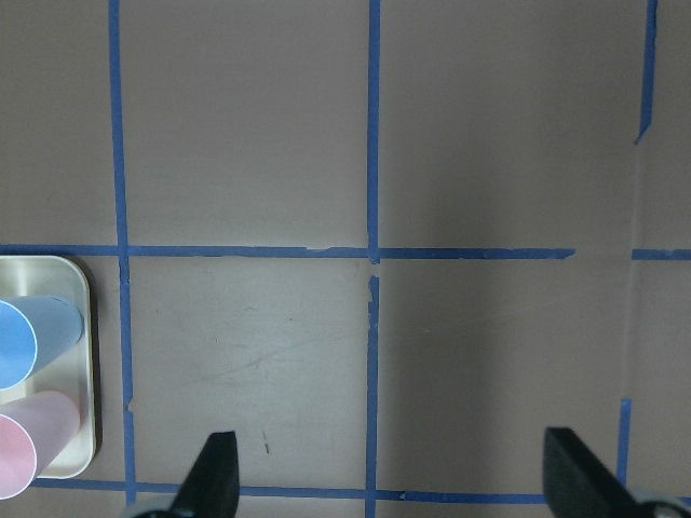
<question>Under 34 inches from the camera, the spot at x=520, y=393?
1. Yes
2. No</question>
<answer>1. Yes</answer>
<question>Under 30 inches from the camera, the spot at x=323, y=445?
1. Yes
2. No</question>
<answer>1. Yes</answer>
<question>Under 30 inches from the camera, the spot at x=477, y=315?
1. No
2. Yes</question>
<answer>2. Yes</answer>
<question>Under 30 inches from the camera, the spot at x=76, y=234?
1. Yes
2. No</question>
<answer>1. Yes</answer>
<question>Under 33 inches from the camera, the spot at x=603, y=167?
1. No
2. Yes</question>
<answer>2. Yes</answer>
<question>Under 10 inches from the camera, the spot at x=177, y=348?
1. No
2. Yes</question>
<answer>1. No</answer>
